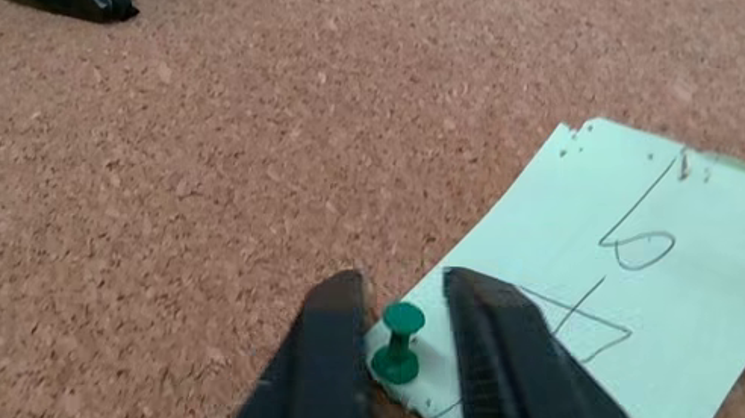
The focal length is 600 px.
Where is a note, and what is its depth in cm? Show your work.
Pixel: (660, 253)
Opposite edges: (479, 224), (733, 383)
Size in pixels = sqrt((733 - 479)^2 + (383 - 224)^2) = 300 px
Real size: about 5.2 cm
Distance = focal length * real size / size in pixels = 600 * 5.2 / 300 = 10.4 cm
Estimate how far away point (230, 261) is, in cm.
11.5
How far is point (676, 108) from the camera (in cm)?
14.9
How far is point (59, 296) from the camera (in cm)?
10.9
